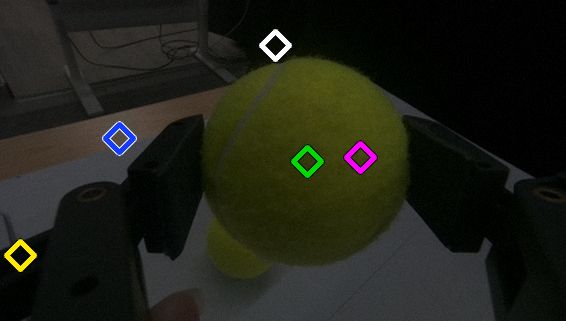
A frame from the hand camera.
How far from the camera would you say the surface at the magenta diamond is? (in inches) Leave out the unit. 3.2
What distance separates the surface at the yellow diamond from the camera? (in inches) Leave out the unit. 2.6
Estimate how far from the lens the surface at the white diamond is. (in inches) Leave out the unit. 69.9
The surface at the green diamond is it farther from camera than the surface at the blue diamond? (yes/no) no
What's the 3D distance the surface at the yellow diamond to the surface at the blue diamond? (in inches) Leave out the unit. 14.9
